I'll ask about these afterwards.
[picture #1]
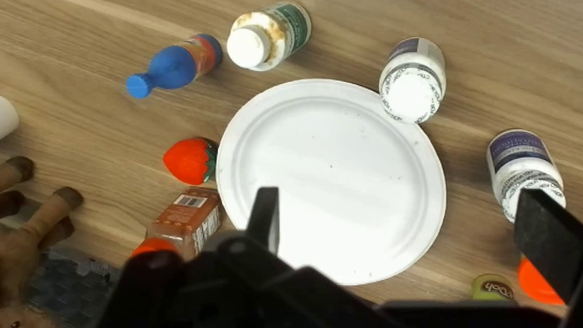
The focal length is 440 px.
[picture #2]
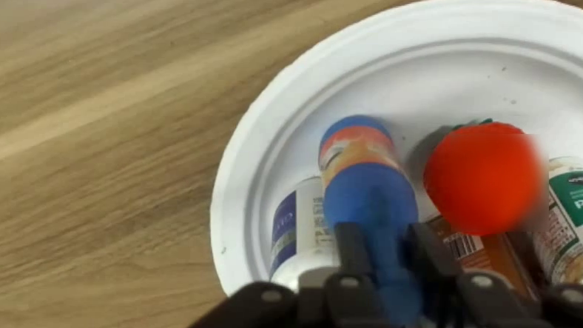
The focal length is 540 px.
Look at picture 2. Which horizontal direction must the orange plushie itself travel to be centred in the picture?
Left
